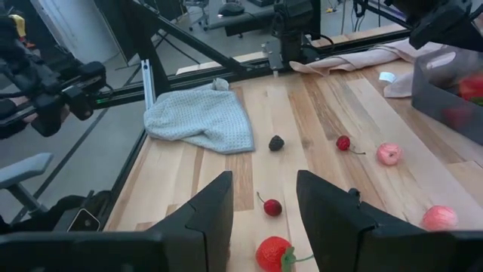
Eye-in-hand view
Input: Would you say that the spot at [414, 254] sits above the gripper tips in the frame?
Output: No.
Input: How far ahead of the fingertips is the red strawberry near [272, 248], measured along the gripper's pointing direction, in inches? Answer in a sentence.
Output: In the pointing direction, the distance still to close between the jaws and the red strawberry near [272, 248] is 4.1 inches.
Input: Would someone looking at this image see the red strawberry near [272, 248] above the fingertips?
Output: No.
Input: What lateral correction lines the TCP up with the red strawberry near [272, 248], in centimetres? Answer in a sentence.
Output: Lining my fingers up with the red strawberry near [272, 248] takes a sideways move of 2.1 centimetres to the right.
